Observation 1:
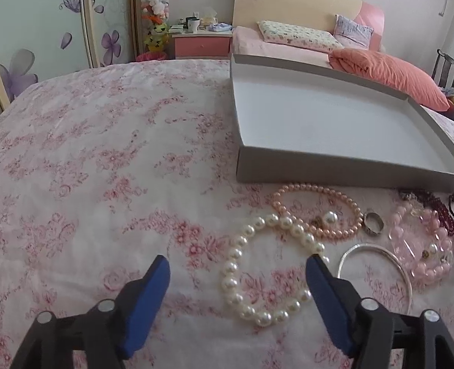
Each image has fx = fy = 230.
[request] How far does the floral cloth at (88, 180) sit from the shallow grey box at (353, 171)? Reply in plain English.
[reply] Straight-line distance, the shallow grey box at (353, 171) to the floral cloth at (88, 180): 0.217 metres.
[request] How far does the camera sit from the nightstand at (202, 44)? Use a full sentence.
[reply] The z-distance from the camera to the nightstand at (202, 44) is 1.607 metres.
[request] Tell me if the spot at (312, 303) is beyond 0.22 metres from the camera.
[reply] no
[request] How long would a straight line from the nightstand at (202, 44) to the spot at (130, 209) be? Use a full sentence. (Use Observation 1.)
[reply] Measured point to point, the nightstand at (202, 44) and the spot at (130, 209) are 1.844 metres apart.
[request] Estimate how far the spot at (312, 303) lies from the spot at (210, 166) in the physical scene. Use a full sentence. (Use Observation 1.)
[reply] The spot at (210, 166) and the spot at (312, 303) are 0.126 metres apart.
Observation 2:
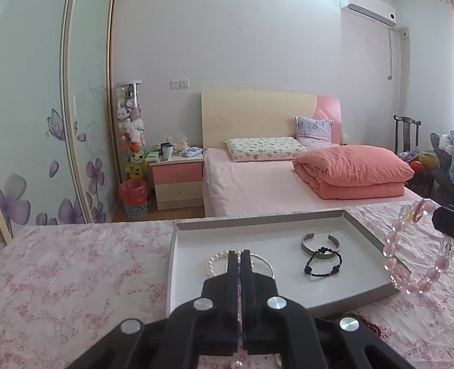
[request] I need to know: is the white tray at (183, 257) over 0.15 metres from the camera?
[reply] yes
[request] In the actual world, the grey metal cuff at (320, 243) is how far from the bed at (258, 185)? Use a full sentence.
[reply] Taking depth into account, the grey metal cuff at (320, 243) and the bed at (258, 185) are 1.062 metres apart.
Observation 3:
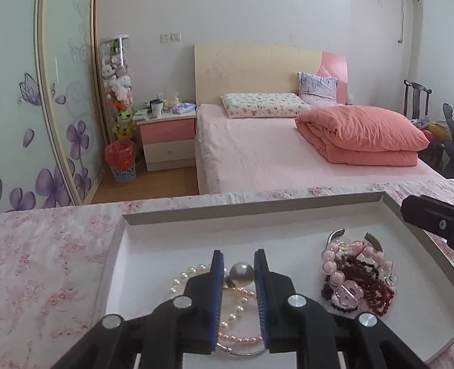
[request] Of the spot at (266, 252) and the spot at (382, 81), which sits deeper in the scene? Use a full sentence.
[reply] Comparing how far the spot at (266, 252) and the spot at (382, 81) are from the camera, the farther is the spot at (382, 81).
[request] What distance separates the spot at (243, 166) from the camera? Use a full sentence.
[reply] The spot at (243, 166) has a depth from the camera of 1.040 metres.
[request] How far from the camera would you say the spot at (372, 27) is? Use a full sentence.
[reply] The camera sees the spot at (372, 27) at a depth of 1.756 metres.
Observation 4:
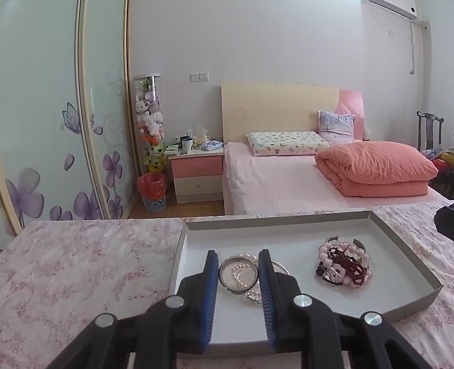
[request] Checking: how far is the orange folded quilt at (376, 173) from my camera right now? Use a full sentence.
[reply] The estimated depth of the orange folded quilt at (376, 173) from the camera is 1.047 metres.
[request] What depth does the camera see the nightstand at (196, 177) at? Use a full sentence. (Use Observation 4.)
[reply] Looking through the camera, the nightstand at (196, 177) is about 2.000 metres away.
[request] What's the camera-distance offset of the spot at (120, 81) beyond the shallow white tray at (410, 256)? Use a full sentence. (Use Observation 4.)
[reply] Along the optical axis, the spot at (120, 81) is offset behind the shallow white tray at (410, 256) by 1.554 metres.
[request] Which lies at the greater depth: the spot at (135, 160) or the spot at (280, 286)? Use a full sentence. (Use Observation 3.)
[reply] Given the spot at (135, 160) and the spot at (280, 286), the farther one from the lens is the spot at (135, 160).
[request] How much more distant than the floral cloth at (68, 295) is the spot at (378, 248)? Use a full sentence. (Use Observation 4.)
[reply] The distance from the camera to the spot at (378, 248) exceeds that to the floral cloth at (68, 295) by 0.065 metres.
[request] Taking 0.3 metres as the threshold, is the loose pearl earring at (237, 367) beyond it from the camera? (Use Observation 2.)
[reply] no
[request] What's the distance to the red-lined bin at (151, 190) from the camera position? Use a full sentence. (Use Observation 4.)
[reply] The red-lined bin at (151, 190) lies at roughly 1.885 metres from the camera.
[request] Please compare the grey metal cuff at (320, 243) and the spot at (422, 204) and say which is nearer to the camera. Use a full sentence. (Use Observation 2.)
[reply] When the grey metal cuff at (320, 243) and the spot at (422, 204) are compared by distance to the camera, the closer is the spot at (422, 204).
